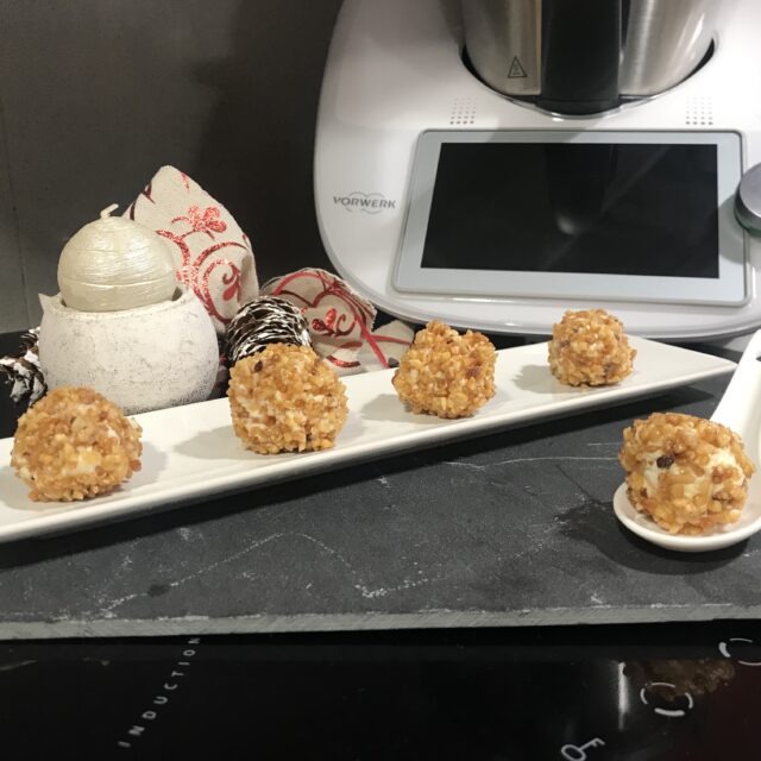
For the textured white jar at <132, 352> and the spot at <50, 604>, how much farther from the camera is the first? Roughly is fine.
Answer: 9 centimeters.
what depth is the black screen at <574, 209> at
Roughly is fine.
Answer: 70 centimeters.
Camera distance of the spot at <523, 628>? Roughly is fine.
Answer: 46 centimeters.
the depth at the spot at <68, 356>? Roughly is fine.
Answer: 55 centimeters.
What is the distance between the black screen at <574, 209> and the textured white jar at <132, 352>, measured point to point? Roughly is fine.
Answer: 26 centimeters.
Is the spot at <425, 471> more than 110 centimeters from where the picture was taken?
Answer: No.
